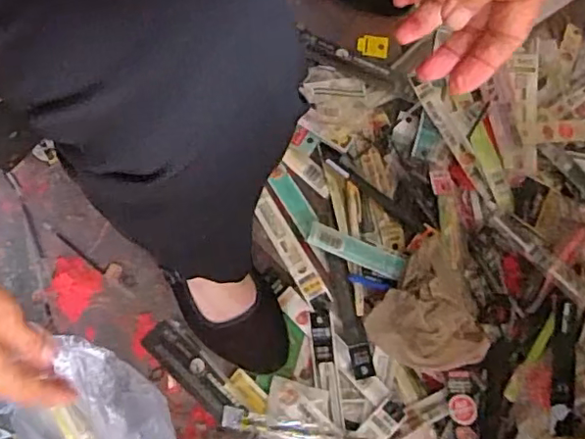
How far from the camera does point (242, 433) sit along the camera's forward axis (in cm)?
60.8

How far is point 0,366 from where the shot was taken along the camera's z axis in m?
0.348

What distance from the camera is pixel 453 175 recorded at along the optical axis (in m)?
0.669

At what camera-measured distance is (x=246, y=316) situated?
1.930 ft

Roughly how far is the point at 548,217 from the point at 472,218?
7.7cm

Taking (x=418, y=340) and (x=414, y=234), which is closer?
(x=418, y=340)

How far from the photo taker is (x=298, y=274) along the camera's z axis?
2.085 feet

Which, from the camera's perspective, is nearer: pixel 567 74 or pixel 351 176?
pixel 351 176

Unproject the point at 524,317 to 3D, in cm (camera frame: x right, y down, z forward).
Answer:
(24.6, 10.1, 65.3)

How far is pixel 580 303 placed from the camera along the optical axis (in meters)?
0.650

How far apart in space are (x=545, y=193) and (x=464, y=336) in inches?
7.50

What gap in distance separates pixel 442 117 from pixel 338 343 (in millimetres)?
284

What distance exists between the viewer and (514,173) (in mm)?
671

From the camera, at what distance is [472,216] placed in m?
0.672

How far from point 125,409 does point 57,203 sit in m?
0.237

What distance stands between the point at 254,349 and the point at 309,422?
0.098 meters

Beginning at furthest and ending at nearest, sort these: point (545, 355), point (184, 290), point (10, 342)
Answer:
point (545, 355) → point (184, 290) → point (10, 342)

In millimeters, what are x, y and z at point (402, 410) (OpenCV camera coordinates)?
(110, 195, 629)

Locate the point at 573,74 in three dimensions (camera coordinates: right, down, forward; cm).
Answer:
(34.8, -18.5, 72.9)

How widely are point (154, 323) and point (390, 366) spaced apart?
0.848 feet

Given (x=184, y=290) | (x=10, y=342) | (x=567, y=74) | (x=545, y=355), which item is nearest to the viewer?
(x=10, y=342)

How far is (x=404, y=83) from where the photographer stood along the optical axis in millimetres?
669
